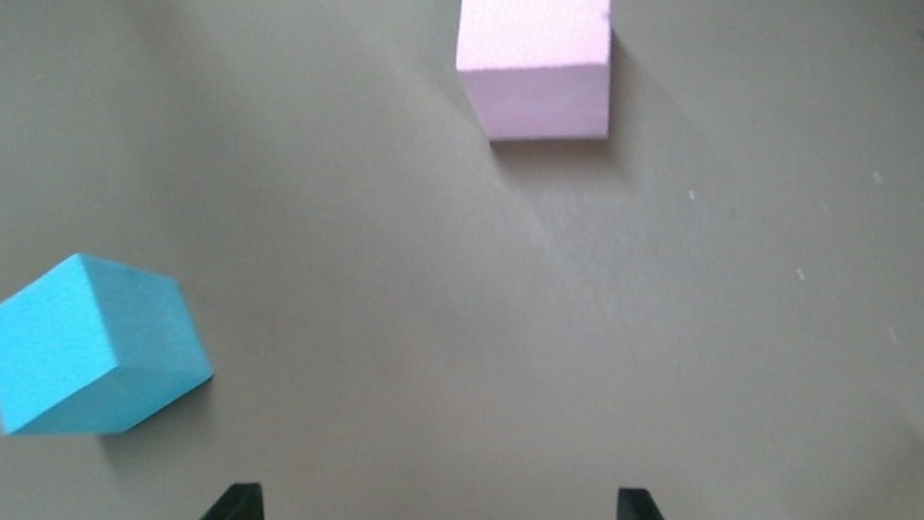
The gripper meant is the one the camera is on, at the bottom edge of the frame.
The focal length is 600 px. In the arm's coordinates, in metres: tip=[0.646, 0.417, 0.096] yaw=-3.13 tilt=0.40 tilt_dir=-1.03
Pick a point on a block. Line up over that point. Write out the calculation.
Block: pixel (93, 348)
Where the gripper would land: (510, 470)
Error right in the picture ≈ -0.166 m
Error up in the picture ≈ 0.052 m
Picture right, in the arm's axes = (cos(yaw), sin(yaw)) = (cos(-3.13), sin(-3.13)) = (-1.000, -0.012)
Picture up, in the arm's axes = (-sin(yaw), cos(yaw)) = (0.012, -1.000)
Move = error right × picture right + error up × picture up = -0.166 × (-1.000, -0.012) + 0.052 × (0.012, -1.000) = (0.167, -0.050) m
Goal = tip + move = (0.646, 0.417) + (0.167, -0.050) = (0.813, 0.367) m
Distance to move = √(0.167² + (-0.050)²) = 0.174 m
Already lined up (within 0.02 m)? 0.174 ≥ 0.02, so no
